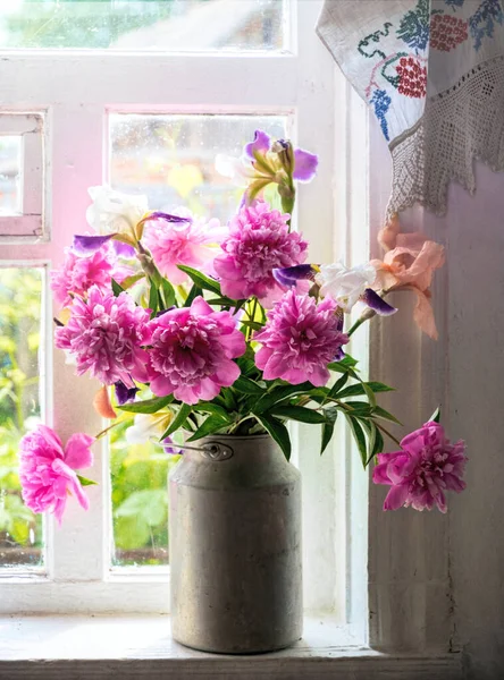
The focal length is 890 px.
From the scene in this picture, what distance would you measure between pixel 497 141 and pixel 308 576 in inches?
28.5

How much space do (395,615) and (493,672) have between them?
166 mm

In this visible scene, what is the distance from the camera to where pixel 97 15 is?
4.73 feet

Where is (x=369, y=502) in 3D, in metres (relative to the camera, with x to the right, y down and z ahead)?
(0.17, 0.23, 1.27)

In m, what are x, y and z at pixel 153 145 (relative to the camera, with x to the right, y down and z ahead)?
(-0.16, -0.31, 1.44)

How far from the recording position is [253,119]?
145cm

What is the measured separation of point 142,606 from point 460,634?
1.63ft

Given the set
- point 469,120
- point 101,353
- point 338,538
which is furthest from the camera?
point 338,538

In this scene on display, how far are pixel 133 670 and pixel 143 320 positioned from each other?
0.53 m

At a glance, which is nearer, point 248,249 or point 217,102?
point 248,249

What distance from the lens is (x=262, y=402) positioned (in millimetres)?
1118

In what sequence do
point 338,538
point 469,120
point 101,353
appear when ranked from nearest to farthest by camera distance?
point 101,353 < point 469,120 < point 338,538

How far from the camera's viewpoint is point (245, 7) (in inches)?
57.4

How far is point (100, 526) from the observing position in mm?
1414

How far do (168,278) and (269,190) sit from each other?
0.32m

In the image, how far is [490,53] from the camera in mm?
1180

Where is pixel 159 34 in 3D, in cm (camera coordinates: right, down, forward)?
(-15, -50, 145)

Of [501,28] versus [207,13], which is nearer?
[501,28]

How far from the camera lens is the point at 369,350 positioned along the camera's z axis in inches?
49.7

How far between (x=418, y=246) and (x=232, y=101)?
0.41m

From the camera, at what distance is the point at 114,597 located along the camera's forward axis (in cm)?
142

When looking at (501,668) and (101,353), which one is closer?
(101,353)

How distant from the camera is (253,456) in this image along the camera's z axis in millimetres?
1201
